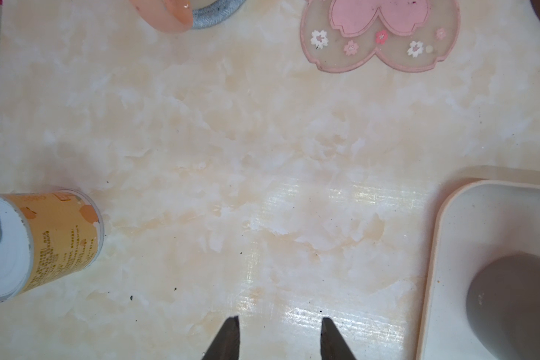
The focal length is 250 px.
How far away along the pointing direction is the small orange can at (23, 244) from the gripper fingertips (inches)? 3.0 in
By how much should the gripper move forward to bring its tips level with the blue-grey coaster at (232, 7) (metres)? 0.185 m
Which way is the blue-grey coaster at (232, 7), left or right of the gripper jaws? left
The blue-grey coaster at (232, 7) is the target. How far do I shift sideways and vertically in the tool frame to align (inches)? left by 1.5 in, up by 4.7 in
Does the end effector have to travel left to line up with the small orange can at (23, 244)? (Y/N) Y
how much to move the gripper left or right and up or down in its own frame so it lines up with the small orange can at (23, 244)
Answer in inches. left by 7.0 in, down by 0.9 in
